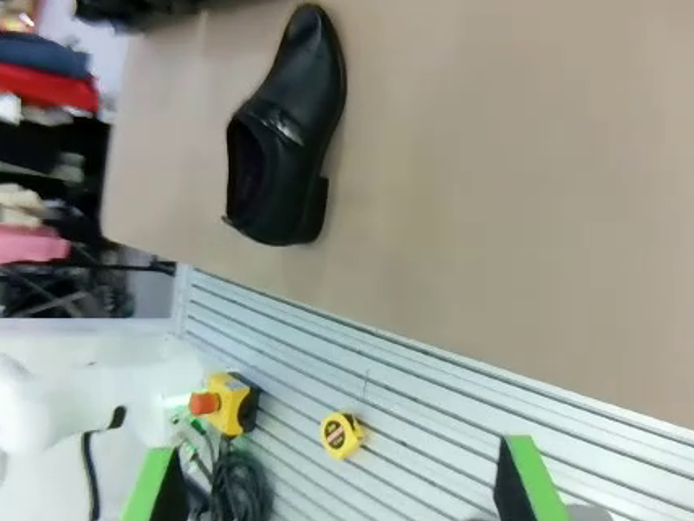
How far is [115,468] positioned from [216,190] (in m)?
1.51

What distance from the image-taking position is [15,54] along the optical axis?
155.8 centimetres

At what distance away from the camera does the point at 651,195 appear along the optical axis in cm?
38.4

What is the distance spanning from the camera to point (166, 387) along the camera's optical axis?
3.096 ft

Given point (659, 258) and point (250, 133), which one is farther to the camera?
point (250, 133)

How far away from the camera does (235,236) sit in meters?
0.74

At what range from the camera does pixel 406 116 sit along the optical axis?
0.55 m

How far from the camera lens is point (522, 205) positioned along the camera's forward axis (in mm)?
460

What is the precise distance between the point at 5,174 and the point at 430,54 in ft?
5.34

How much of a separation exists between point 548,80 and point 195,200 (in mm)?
529

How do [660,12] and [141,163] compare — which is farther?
[141,163]

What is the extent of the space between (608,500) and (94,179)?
5.947 ft

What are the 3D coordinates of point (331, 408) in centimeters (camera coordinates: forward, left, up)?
(79.9, 2.1, -20.4)

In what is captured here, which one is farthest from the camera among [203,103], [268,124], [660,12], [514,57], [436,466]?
[203,103]

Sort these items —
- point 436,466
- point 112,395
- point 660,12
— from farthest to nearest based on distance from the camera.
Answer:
point 112,395 → point 436,466 → point 660,12

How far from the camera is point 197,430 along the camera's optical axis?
950mm

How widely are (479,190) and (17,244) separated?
1689 mm

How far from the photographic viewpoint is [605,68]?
41.0 centimetres

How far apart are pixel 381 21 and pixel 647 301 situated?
0.38 meters

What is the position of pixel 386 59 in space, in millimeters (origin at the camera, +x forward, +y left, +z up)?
(571, -41, 202)

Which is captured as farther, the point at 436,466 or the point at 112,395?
the point at 112,395

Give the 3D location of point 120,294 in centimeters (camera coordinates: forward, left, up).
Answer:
(317.7, 128.0, -18.6)

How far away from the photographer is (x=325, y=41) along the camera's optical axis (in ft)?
1.96
